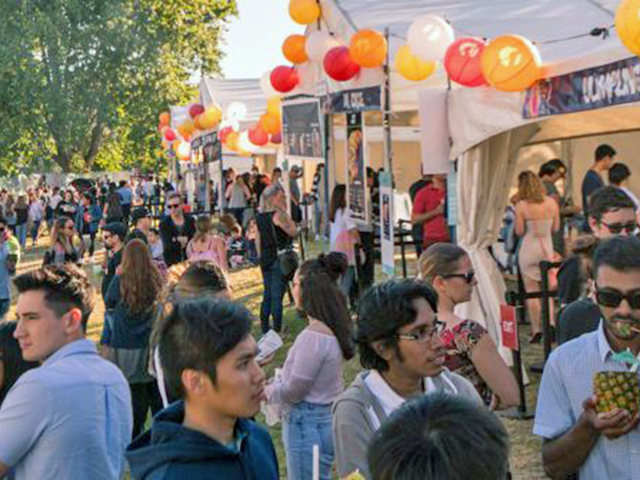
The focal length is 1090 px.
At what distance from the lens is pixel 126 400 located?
12.2 ft

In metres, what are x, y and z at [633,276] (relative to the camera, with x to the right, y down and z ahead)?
(0.92, 0.11, 3.20)

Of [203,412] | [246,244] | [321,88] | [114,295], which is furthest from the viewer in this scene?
[246,244]

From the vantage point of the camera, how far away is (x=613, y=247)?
3267 mm

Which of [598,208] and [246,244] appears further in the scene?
[246,244]

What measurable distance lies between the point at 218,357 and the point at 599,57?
19.2 feet

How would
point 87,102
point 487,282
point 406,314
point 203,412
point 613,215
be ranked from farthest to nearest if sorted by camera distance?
point 87,102 > point 487,282 > point 613,215 > point 406,314 > point 203,412

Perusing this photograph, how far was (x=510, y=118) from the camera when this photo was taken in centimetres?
929

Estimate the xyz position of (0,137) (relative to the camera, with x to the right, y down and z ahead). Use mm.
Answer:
(-15696, -5049, 53315)

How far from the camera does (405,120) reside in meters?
16.7

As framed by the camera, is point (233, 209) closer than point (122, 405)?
No

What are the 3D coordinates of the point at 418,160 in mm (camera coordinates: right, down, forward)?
(2388, -1940, 26515)

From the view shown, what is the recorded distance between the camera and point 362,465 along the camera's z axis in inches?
129

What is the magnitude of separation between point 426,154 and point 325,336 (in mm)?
5260

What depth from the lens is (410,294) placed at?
350 cm

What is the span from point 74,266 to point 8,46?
4944 centimetres

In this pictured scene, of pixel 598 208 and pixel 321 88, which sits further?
pixel 321 88

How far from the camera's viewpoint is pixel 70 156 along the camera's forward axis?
196ft

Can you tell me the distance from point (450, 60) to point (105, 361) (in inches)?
251

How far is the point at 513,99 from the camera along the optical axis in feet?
30.4

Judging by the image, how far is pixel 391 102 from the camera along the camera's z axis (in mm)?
13537

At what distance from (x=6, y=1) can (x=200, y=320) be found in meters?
51.4

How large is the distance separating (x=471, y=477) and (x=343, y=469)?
1.44 metres
